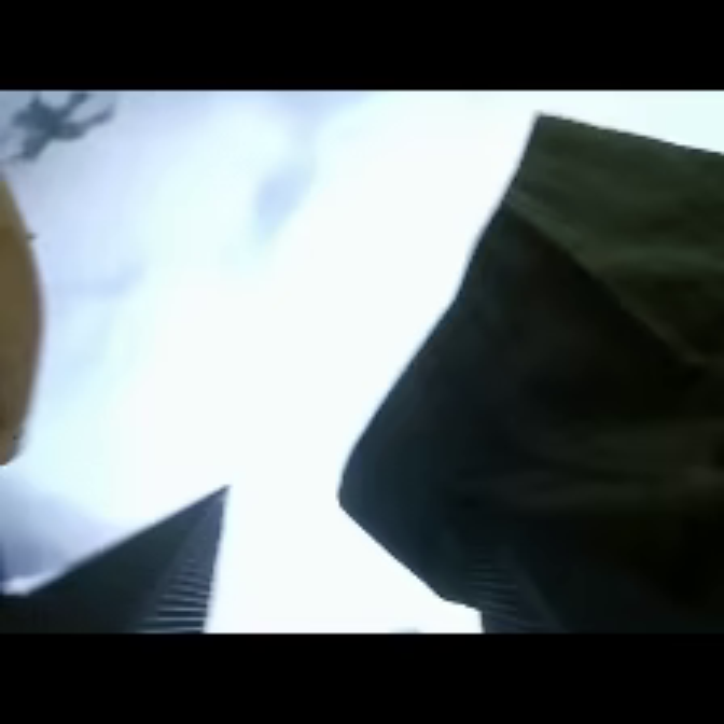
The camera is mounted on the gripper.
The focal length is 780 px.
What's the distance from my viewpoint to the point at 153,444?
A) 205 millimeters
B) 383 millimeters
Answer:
B
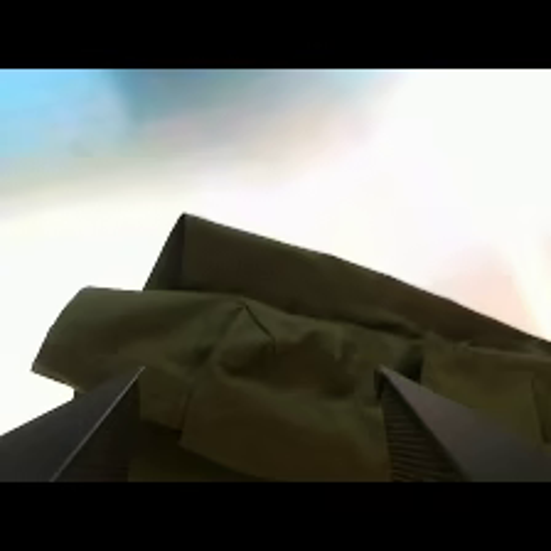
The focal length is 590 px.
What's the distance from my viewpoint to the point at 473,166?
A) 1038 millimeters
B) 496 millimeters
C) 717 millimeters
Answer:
B
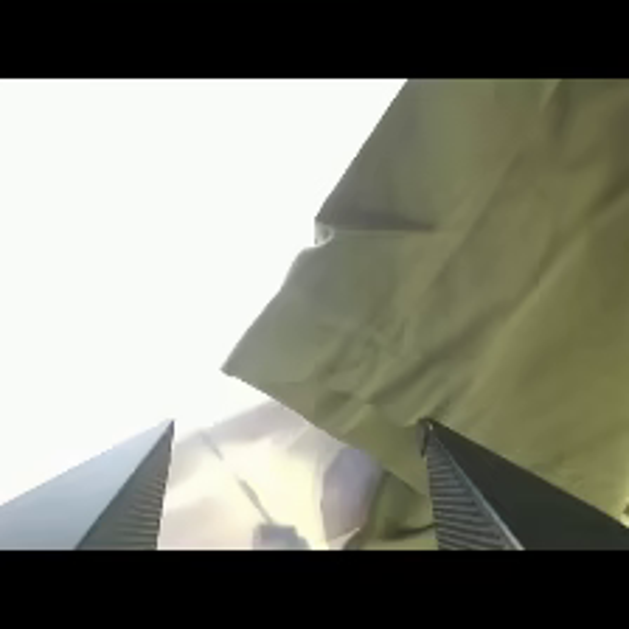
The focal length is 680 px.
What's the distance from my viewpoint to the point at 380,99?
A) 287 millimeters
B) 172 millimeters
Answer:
B
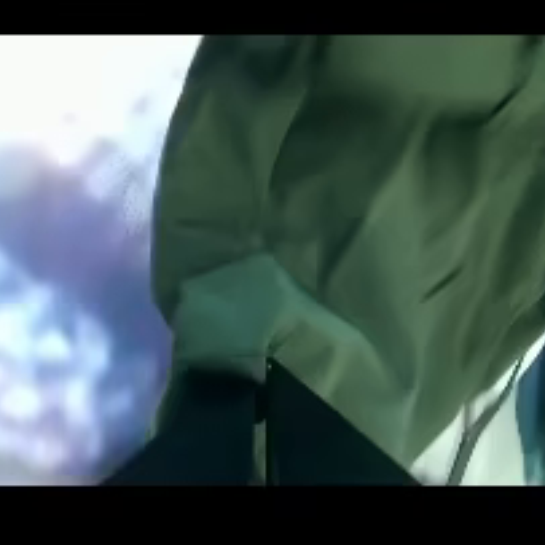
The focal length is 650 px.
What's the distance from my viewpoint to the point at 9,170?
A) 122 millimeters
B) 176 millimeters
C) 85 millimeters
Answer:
B
